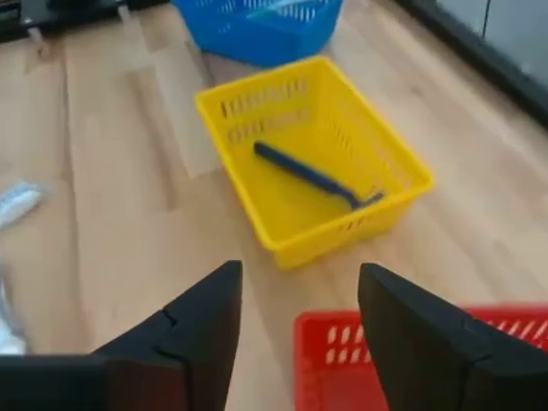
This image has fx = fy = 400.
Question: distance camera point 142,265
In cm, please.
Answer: Looks like 28.4 cm.

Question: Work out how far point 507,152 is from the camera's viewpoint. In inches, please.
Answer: Somewhere near 12.9 in.

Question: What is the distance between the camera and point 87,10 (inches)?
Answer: Approximately 18.8 in.

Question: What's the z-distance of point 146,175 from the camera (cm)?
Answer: It's roughly 33.7 cm from the lens.

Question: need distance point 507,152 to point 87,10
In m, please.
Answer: That's roughly 0.481 m.

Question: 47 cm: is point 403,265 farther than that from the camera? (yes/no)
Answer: no

